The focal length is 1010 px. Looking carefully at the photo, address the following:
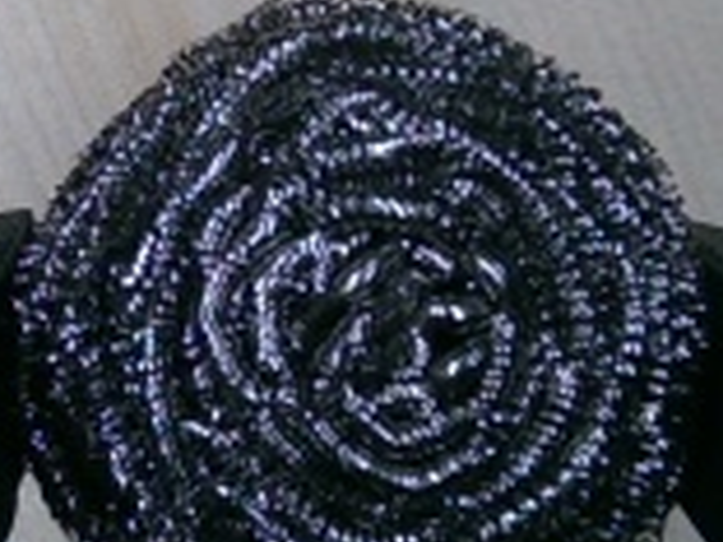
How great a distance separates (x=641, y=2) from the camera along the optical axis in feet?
0.404

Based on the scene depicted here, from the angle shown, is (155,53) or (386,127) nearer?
(386,127)

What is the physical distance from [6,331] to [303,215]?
1.21 inches

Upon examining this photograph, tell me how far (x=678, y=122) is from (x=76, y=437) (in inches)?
3.32

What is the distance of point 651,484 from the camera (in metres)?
0.075

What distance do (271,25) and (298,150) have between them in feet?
0.038

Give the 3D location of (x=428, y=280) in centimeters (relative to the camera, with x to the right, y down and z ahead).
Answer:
(0.4, 0.1, 6.7)

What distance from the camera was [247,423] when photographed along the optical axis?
67 mm

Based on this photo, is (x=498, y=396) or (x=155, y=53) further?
(x=155, y=53)

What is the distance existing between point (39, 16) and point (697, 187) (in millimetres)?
81

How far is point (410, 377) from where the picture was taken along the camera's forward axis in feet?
0.219

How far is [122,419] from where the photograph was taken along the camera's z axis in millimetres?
67

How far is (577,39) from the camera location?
0.123 meters

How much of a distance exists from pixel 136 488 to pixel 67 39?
0.069m

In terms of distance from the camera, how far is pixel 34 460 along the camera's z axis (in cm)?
7.2

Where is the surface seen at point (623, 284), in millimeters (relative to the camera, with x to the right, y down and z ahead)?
(18, 1, 72)

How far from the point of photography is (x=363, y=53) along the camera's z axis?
0.071m

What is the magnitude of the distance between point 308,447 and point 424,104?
24mm

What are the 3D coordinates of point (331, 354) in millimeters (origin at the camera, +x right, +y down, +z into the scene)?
(-2, 5, 66)

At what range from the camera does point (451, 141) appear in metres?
0.069
